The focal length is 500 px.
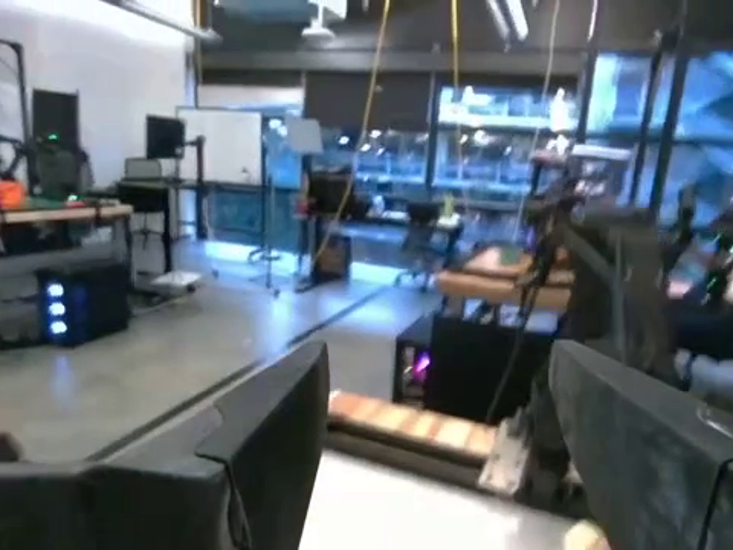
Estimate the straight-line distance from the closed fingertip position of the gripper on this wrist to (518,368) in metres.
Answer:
1.84

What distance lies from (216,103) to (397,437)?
17.287 ft

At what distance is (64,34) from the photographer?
14.203ft

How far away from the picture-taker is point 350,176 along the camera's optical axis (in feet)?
15.11

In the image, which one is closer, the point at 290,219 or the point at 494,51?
the point at 494,51

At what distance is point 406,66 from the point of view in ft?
15.30

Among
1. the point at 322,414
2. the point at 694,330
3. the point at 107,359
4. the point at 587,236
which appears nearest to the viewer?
the point at 322,414

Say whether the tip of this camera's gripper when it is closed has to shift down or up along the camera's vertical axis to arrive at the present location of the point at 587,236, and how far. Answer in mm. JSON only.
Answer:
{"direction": "up", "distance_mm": 57}

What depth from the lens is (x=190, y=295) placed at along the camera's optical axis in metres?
4.43

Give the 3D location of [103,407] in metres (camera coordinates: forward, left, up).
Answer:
(2.514, 1.308, -0.658)

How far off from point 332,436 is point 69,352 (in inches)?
117.45

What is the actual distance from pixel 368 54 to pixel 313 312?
2540 mm

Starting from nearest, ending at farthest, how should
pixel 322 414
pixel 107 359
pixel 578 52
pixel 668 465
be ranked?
pixel 668 465
pixel 322 414
pixel 107 359
pixel 578 52

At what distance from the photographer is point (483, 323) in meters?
1.92

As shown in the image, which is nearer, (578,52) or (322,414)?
(322,414)

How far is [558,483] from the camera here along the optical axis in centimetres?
62.1

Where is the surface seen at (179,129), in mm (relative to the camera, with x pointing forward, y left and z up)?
(3925, 1449, 1134)

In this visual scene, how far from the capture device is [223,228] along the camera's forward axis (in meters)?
5.43

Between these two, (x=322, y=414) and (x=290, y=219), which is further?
(x=290, y=219)

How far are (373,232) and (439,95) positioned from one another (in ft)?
4.80

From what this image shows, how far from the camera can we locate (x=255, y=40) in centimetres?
508.9

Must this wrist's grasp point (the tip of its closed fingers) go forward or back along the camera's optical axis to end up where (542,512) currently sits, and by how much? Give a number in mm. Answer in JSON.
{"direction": "forward", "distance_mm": 512}

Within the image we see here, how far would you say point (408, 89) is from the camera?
469.5 cm

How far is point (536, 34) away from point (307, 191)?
247.9 cm

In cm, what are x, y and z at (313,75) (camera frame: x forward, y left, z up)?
(496.0, 51.8, 198.2)

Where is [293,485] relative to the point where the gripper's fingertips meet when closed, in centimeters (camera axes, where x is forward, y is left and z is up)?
(-2.7, 2.8, -1.5)

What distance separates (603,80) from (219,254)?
4.18m
